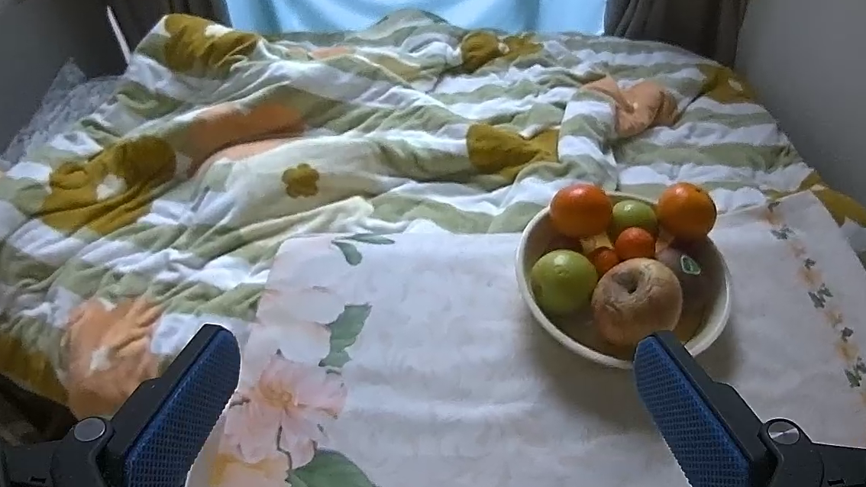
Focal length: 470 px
How wide is the green apple at (563, 275), for grasping purposes in cm?
=> 5.3 cm
